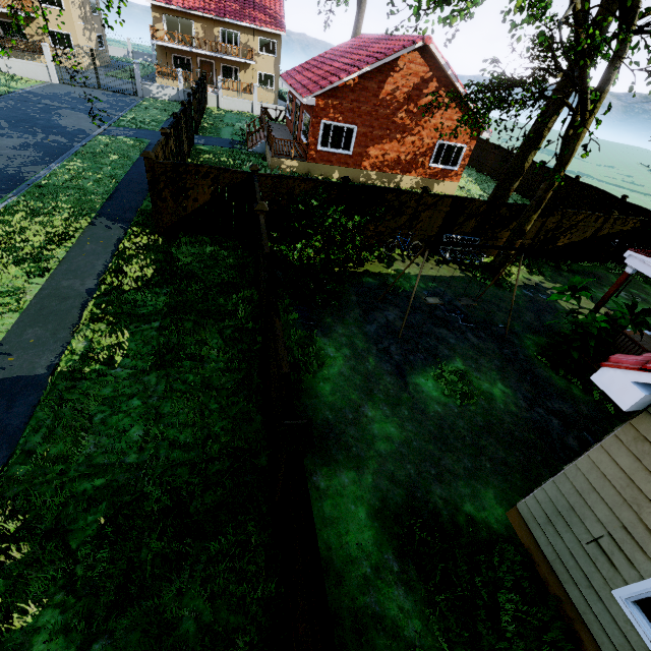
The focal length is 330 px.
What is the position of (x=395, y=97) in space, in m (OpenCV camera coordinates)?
(3.65, -11.96, 17.05)

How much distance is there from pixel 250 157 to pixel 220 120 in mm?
9611

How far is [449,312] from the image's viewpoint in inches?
407

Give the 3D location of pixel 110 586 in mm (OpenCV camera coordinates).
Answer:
(-2664, 3231, 4031)

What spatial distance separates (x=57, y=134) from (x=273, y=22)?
97.1ft

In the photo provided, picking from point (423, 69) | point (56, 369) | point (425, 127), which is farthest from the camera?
point (425, 127)

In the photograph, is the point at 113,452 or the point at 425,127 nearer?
the point at 113,452

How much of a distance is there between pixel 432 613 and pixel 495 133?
7489 cm

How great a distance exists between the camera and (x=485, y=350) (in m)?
9.21

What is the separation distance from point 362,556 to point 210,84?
46308 millimetres

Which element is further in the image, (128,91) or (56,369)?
(128,91)

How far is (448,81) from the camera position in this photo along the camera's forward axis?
17.1 m

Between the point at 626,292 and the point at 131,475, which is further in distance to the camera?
the point at 626,292

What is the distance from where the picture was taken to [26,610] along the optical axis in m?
3.83

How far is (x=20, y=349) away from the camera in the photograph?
667 cm

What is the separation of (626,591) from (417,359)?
204 inches

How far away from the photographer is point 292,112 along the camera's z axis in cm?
2252

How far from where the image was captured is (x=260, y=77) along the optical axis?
37688 mm

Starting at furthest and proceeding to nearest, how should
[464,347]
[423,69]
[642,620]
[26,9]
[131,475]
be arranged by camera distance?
[26,9] → [423,69] → [464,347] → [131,475] → [642,620]

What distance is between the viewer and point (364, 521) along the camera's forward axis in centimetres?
512

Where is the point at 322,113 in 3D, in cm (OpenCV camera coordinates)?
(-13, -1097, 1684)

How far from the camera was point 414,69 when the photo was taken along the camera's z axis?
647 inches

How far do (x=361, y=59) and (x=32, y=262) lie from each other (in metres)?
17.2
